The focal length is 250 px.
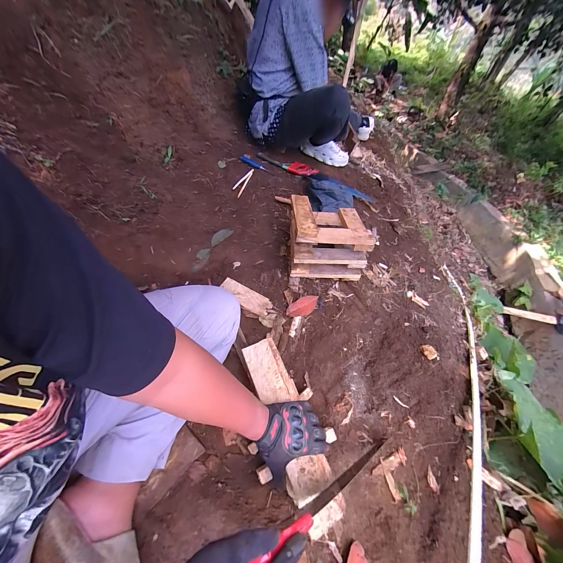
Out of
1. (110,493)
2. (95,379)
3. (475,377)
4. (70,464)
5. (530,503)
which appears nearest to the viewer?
(95,379)

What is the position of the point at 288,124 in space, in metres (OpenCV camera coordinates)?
(0.032, -0.701, 1.125)

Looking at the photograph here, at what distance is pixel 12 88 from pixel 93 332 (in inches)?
34.12

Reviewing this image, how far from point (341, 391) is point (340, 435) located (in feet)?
0.33

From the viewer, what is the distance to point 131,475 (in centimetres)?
46.2

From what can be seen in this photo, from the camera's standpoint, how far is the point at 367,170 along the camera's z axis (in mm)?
1418

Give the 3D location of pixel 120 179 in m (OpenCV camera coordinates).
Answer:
(-0.515, -0.327, 0.804)

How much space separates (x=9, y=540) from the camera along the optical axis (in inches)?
9.86

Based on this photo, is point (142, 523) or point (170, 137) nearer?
point (142, 523)

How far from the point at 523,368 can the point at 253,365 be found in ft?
3.79

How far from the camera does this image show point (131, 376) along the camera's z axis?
26.9 centimetres

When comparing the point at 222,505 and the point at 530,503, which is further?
the point at 530,503

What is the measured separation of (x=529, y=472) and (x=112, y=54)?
5.746 feet

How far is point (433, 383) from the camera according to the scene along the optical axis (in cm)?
75.0

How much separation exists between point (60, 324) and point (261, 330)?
55.2cm

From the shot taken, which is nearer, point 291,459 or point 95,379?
point 95,379

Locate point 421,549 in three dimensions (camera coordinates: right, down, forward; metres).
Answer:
(0.291, 0.559, 0.525)

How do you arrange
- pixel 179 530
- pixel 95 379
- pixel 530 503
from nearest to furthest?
1. pixel 95 379
2. pixel 179 530
3. pixel 530 503

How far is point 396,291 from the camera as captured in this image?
934mm

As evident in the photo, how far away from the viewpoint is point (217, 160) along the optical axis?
3.898 ft

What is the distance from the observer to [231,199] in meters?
1.05

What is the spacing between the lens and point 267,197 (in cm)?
112.2

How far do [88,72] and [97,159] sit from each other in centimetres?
26.4
